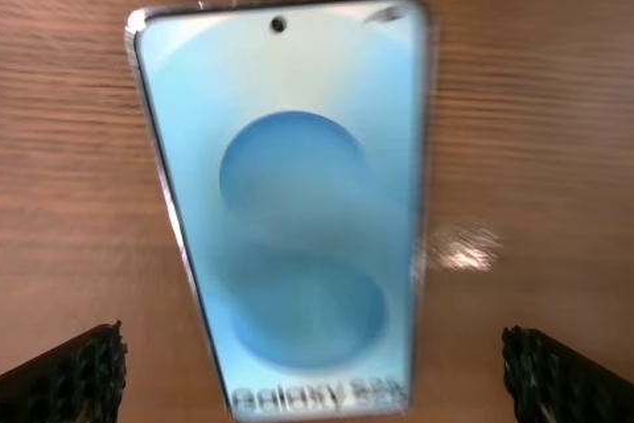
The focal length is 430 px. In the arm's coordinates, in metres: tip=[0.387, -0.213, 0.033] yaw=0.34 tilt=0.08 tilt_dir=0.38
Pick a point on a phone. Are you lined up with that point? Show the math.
Phone: at (280, 83)
Where the gripper would land: (312, 255)
Error right in the picture ≈ -0.008 m
Error up in the picture ≈ 0.050 m
Picture right, in the arm's axes = (cos(yaw), sin(yaw)) = (cos(0.34), sin(0.34)) = (0.943, 0.333)
Picture up, in the arm's axes = (-sin(yaw), cos(yaw)) = (-0.333, 0.943)
Move = error right × picture right + error up × picture up = -0.008 × (0.943, 0.333) + 0.050 × (-0.333, 0.943) = (-0.024, 0.044) m
Goal = tip + move = (0.387, -0.213) + (-0.024, 0.044) = (0.363, -0.169) m
Distance to move = √((-0.024)² + 0.044²) = 0.050 m
Lined up (within 0.02 m)? 0.050 ≥ 0.02, so no
